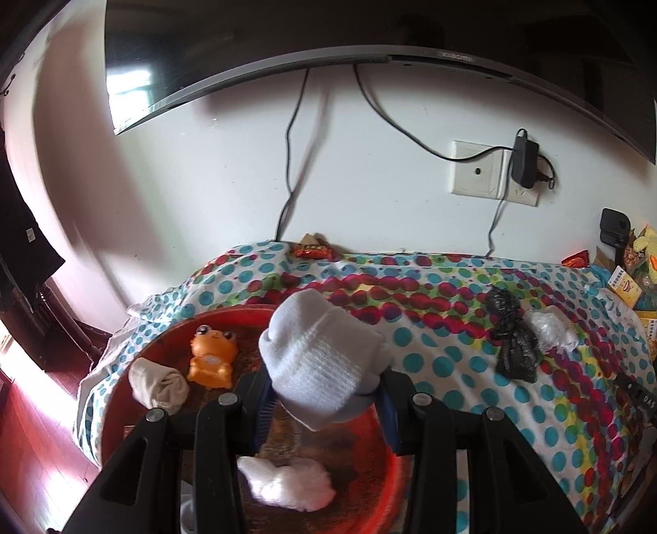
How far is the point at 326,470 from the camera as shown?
18.3 centimetres

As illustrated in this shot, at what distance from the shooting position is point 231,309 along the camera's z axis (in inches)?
12.00

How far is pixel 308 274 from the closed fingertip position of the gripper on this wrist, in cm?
28.4

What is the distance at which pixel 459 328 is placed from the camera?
293 millimetres

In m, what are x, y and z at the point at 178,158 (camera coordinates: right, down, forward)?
(-0.275, -0.236, 0.375)

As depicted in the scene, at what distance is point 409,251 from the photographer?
43.0 cm

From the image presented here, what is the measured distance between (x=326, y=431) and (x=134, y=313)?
669mm

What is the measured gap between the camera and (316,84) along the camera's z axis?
276 millimetres

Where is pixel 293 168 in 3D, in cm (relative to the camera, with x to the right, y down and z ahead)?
(-4.8, -18.3, 36.9)

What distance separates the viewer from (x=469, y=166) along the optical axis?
30.5cm

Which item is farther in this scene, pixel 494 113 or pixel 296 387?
pixel 494 113

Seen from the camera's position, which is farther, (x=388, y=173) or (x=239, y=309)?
(x=388, y=173)

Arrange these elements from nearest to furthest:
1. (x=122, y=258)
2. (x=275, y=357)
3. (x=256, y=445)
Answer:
1. (x=256, y=445)
2. (x=275, y=357)
3. (x=122, y=258)

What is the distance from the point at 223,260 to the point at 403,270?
1.010ft

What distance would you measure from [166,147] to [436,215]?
1.665ft

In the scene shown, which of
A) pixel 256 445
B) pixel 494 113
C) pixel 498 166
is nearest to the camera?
pixel 256 445

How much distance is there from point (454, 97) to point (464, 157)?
0.093m

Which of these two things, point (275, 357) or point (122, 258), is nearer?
point (275, 357)

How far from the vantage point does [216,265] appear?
414 mm

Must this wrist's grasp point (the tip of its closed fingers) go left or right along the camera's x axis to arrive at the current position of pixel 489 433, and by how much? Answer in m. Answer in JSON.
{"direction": "right", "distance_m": 0.048}

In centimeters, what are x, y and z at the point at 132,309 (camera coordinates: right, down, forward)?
(-57.4, 7.6, 59.5)

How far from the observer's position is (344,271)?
404 millimetres

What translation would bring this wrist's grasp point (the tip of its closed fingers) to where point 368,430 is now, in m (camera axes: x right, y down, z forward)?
(0.043, 0.107, 0.081)

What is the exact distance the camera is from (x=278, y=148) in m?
0.350

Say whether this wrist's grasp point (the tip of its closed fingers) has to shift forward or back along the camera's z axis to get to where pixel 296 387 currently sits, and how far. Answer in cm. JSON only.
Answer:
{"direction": "back", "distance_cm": 4.9}

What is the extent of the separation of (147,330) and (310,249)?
48.8 cm

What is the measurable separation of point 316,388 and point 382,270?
1.109 ft
